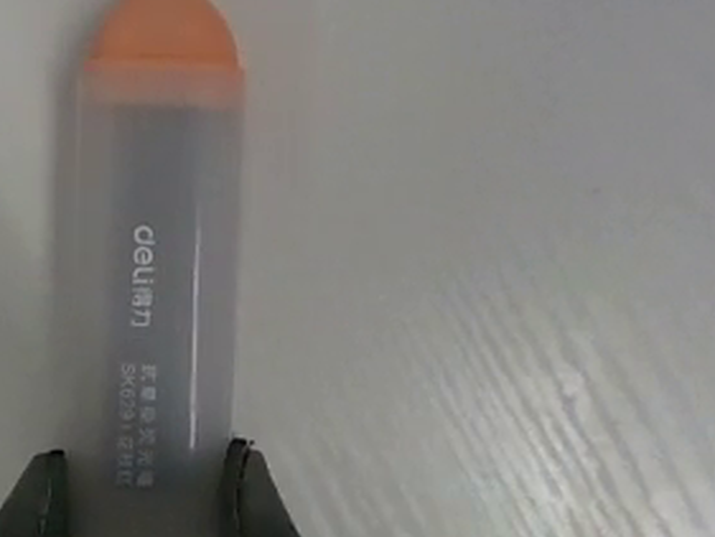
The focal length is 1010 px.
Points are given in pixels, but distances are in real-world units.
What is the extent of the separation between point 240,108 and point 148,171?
0.66 inches

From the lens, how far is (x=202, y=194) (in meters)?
0.138

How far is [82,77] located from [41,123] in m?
0.012

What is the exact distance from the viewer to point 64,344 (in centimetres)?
14.3

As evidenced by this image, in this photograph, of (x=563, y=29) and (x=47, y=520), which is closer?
(x=47, y=520)

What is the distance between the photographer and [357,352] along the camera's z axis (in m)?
0.150

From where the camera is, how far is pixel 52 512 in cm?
11.2

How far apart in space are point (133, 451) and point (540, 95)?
0.079 meters

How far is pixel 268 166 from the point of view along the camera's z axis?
15.0 centimetres

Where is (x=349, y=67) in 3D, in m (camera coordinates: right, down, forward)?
(-0.002, -0.029, 0.153)

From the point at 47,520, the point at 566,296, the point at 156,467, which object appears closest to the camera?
the point at 47,520

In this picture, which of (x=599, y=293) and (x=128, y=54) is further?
(x=599, y=293)

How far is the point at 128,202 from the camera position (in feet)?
0.444

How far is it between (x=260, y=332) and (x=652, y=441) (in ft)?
0.198

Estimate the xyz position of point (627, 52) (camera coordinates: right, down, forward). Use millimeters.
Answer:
(39, -32, 159)

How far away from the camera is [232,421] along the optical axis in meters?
0.146

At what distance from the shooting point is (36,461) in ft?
0.437

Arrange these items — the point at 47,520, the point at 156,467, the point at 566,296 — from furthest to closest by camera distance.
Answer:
the point at 566,296
the point at 156,467
the point at 47,520

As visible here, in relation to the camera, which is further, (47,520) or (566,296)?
(566,296)

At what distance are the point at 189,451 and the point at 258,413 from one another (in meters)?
0.014

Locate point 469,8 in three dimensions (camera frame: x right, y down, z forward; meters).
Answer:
(0.016, -0.038, 0.156)

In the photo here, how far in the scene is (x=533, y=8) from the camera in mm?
158
